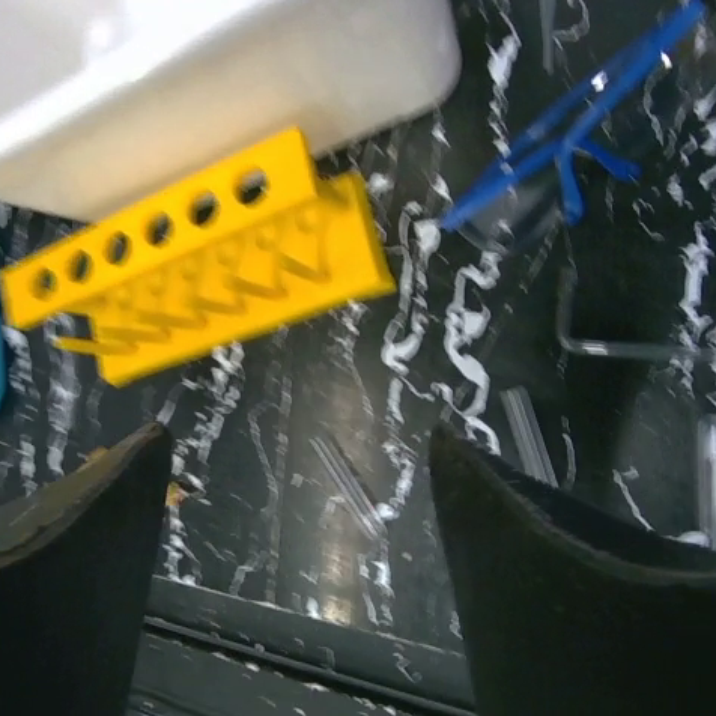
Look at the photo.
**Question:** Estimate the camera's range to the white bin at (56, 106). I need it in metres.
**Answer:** 0.254 metres

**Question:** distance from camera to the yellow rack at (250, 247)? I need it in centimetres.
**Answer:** 40.2 centimetres

